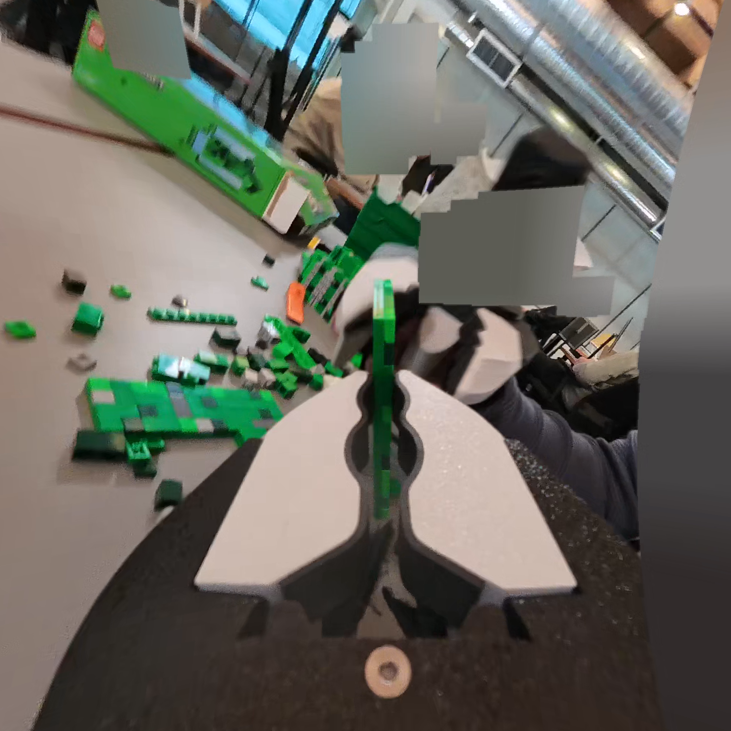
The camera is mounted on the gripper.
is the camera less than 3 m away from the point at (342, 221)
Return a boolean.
True
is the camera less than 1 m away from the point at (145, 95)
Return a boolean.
True
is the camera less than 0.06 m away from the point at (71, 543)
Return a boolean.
False
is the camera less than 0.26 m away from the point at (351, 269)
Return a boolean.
False
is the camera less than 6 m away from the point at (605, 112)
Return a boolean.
True
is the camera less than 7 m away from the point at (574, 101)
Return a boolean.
True
